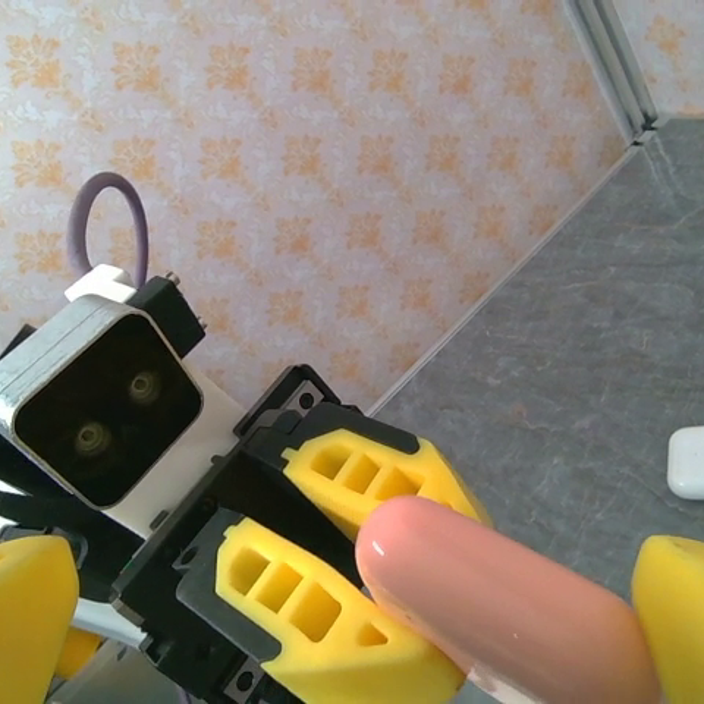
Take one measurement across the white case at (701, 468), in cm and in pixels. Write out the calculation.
Actual size ≈ 5.8 cm
Edge pixels: (701, 426), (701, 500)
Apparent size = 500 − 426 = 74 px
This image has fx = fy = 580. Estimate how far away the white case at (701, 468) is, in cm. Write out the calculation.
Distance = focal length × actual size / apparent size = 580 × 5.8 / 74 = 45.5 cm
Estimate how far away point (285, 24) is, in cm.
62.0
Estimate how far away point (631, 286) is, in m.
0.604
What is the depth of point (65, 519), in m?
0.235
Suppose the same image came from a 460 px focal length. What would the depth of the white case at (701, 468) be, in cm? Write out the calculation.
Distance = focal length × actual size / apparent size = 460 × 5.8 / 74 = 36.1 cm
